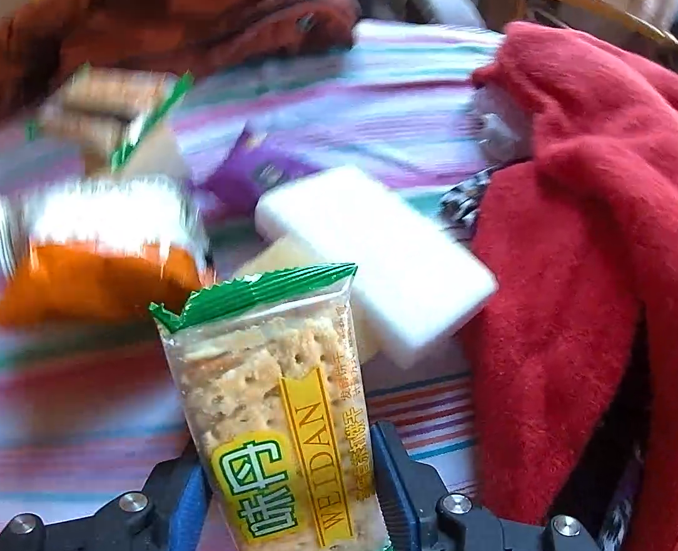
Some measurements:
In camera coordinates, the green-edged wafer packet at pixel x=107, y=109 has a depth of 0.163 meters.
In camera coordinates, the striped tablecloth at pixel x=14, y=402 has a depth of 0.150 meters.
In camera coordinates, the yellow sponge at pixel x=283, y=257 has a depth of 0.151 meters.
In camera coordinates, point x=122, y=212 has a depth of 0.142 meters.
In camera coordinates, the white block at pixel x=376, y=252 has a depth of 0.155 meters.
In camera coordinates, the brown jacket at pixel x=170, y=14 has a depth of 0.249 meters.
